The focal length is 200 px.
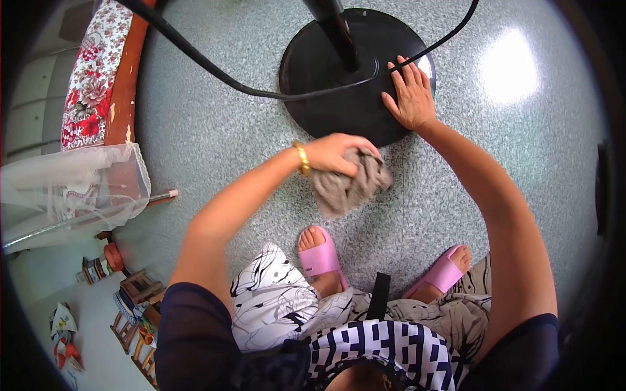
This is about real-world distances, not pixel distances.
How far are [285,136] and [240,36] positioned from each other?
40.1 cm

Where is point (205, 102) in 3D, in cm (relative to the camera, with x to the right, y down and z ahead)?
(-34.6, -30.5, 59.6)

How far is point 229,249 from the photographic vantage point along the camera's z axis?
678 millimetres

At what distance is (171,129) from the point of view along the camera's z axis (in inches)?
27.64

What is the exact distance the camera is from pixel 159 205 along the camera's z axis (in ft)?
2.775

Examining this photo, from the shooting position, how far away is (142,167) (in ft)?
1.803

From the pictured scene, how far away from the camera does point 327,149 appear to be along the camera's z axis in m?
0.314

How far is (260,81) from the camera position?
0.497 m

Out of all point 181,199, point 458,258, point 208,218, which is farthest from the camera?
point 181,199

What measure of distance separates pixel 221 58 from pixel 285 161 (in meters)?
0.528

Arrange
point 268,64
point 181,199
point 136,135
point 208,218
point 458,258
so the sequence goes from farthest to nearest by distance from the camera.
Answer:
point 136,135 > point 181,199 > point 268,64 > point 458,258 > point 208,218

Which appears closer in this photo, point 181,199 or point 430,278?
point 430,278

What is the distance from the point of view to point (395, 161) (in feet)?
1.350

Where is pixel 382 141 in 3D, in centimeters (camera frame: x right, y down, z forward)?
(18.8, -11.6, 45.4)

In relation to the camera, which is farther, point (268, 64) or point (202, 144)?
point (202, 144)

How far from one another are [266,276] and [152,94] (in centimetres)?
112.6

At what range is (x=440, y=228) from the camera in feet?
1.305

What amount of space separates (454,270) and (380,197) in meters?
0.269

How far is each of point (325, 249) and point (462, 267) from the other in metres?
0.372

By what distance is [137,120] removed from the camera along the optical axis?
0.873 m

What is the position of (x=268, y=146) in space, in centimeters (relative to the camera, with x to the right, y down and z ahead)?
(-9.6, -11.6, 52.3)

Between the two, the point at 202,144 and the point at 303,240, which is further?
the point at 202,144

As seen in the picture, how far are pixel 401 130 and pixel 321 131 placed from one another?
0.649ft
